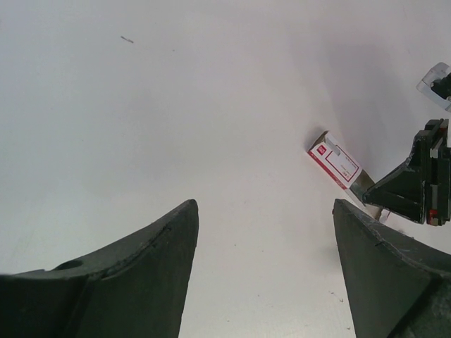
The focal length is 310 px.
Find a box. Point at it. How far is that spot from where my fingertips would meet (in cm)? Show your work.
Where the fingertips would meet: pixel (266, 207), depth ≈ 14.9 cm
Box: pixel (339, 165), depth ≈ 37.3 cm
Ahead = object depth − fingertip depth = 37.3 − 14.9 = 22.4 cm
Right of the fingertips ≈ 8.7 cm
Down from the fingertips ≈ -2.5 cm
Total distance = √(ahead² + right² + down²) = √(22.4² + 8.7² + (-2.5)²) = 24.2 cm
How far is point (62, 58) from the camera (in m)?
0.279
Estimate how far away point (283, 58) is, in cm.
39.7
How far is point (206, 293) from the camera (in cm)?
28.3
